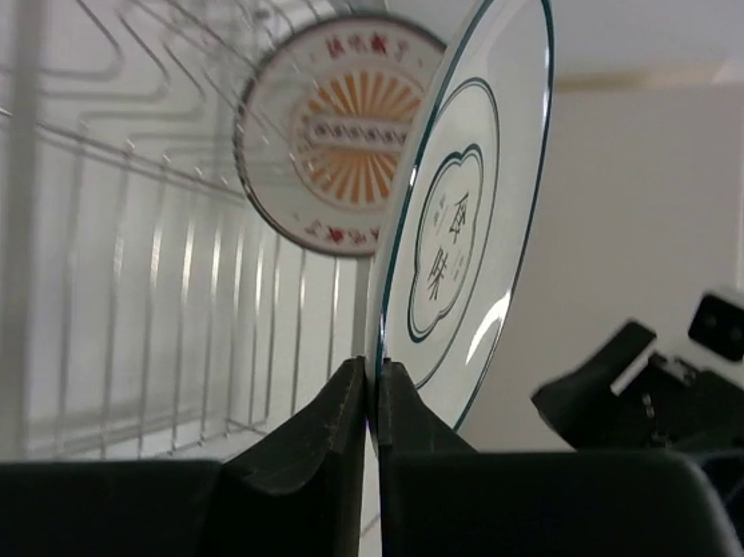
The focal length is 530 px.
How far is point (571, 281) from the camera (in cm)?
95.6
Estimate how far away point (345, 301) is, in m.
0.668
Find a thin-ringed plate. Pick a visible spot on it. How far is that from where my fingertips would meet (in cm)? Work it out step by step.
Where the fingertips would meet: pixel (372, 369), depth ≈ 14.9 cm
Thin-ringed plate: pixel (330, 103), depth ≈ 43.0 cm
Forward = object depth − fingertip depth = 43.0 − 14.9 = 28.1 cm
Right of the fingertips ≈ -4.8 cm
Down from the fingertips ≈ -18.3 cm
Total distance = √(forward² + right² + down²) = √(28.1² + (-4.8)² + (-18.3)²) = 33.9 cm
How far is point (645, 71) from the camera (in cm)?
85.4
